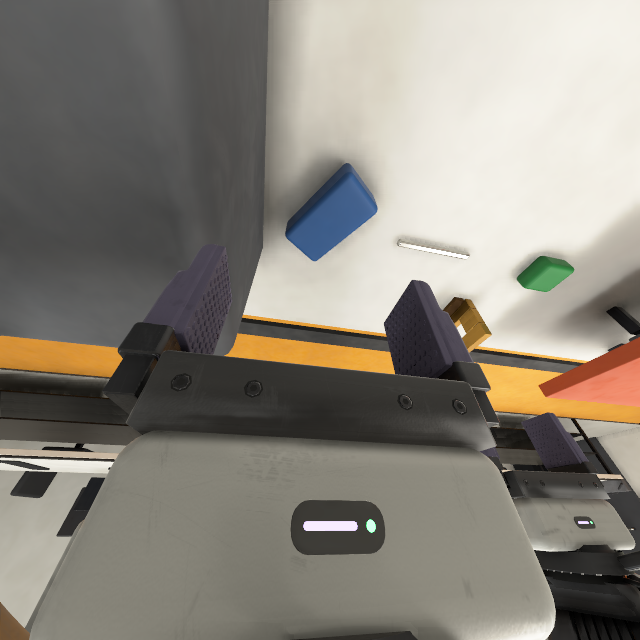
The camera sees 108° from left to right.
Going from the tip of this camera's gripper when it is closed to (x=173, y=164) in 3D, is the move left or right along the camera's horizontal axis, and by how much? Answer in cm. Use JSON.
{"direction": "left", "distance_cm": 7.3}

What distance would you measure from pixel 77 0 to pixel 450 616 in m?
0.20

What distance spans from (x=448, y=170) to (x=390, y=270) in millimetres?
179

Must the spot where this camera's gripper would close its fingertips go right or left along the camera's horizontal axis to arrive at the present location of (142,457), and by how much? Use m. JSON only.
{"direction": "left", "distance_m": 0.034}

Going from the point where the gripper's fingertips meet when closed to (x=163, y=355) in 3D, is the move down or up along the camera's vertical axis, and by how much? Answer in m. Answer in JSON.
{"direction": "down", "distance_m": 0.026}

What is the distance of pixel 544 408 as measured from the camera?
313.5 cm

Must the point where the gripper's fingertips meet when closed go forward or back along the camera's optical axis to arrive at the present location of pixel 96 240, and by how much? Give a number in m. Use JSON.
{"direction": "forward", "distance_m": 0.019}

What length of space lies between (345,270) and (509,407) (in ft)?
12.66

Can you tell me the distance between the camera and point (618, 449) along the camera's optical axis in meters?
3.96

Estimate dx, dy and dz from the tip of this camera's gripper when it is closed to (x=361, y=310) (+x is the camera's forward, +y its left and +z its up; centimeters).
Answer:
(41.8, -10.0, 0.6)

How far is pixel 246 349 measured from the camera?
2067 mm

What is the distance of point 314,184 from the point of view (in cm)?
34.3

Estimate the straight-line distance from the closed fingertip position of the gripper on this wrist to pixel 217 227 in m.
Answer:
0.09

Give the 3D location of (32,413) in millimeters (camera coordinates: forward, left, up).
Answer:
(2683, 3334, -1084)

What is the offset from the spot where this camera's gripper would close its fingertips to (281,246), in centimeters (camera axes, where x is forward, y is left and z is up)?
(29.0, 6.9, 11.7)

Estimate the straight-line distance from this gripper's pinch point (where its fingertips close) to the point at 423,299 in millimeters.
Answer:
55

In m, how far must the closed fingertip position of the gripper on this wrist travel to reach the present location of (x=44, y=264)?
0.20

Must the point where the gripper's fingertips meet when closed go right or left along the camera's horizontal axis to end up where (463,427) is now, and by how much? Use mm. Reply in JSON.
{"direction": "right", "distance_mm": 42}

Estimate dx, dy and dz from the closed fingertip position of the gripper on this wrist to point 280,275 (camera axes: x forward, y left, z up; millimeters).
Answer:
(340, 79, 74)

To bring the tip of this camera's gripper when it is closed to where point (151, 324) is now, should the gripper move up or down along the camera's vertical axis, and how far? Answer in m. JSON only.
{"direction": "down", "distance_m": 0.018}
